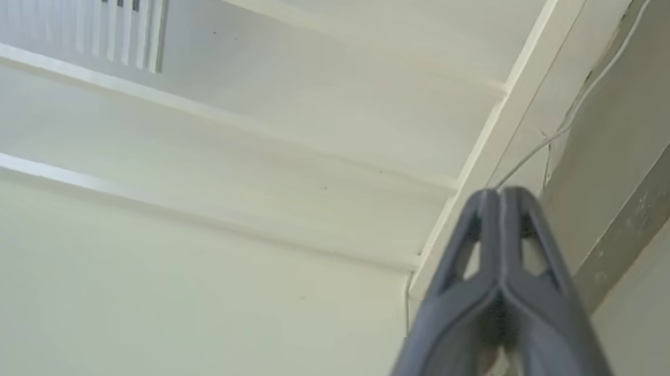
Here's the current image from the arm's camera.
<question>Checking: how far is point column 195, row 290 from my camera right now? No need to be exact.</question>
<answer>103 centimeters</answer>
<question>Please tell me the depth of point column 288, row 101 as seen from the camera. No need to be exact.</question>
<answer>110 centimeters</answer>
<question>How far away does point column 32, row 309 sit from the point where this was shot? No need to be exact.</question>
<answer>100 centimeters</answer>
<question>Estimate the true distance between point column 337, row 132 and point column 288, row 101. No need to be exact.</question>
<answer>11 centimeters</answer>
